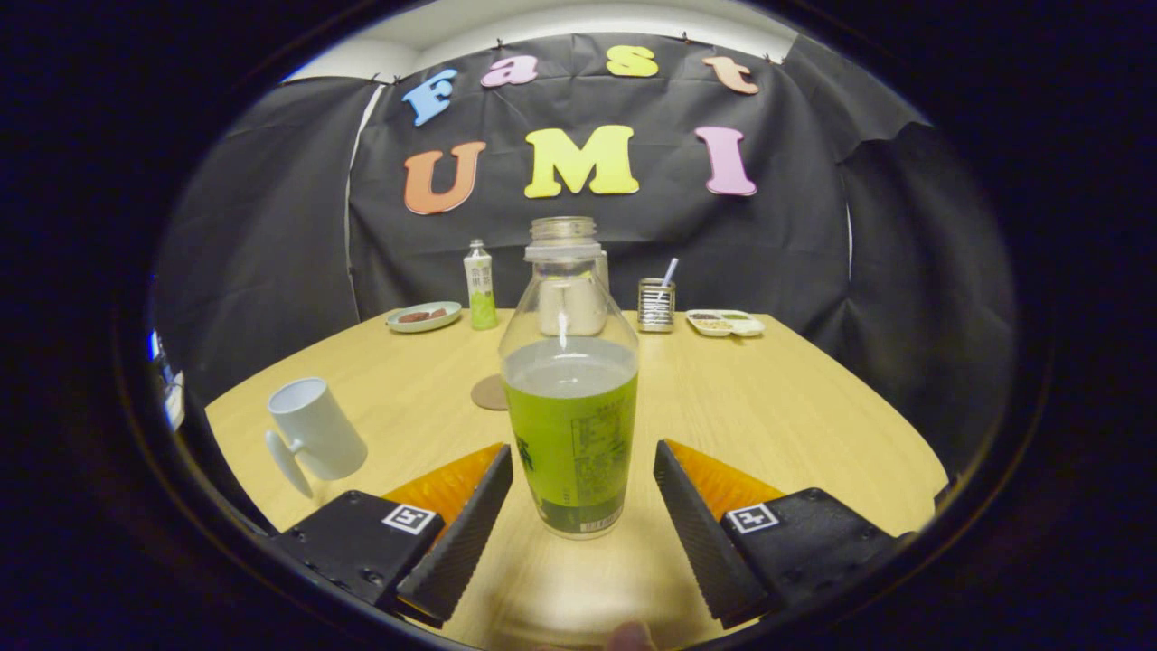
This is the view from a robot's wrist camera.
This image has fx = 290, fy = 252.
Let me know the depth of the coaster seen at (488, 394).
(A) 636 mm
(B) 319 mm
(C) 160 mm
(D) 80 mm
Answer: (B)
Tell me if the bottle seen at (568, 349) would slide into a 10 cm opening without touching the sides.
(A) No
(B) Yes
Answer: (B)
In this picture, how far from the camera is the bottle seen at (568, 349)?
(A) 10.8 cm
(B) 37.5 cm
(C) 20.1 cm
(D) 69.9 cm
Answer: (A)
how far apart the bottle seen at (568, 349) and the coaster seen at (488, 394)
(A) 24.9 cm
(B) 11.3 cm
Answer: (A)
